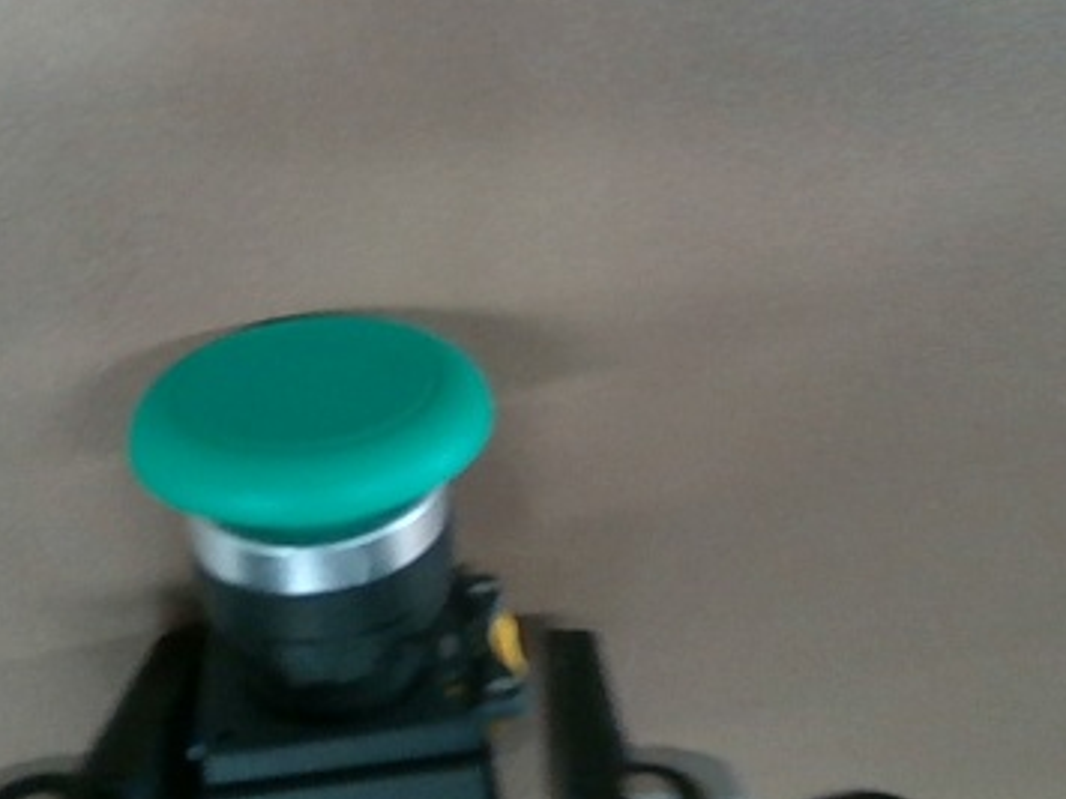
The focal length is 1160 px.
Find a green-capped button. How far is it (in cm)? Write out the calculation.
Pixel: (306, 426)
Edges: (133, 426), (492, 426)
Apparent size = 492 − 133 = 359 px
Actual size ≈ 3.7 cm
Depth = focal length × actual size ÷ apparent size = 1160 × 3.7 ÷ 359 = 12.0 cm
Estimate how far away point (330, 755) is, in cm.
12.6
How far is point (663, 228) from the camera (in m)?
0.142
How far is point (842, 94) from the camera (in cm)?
14.0
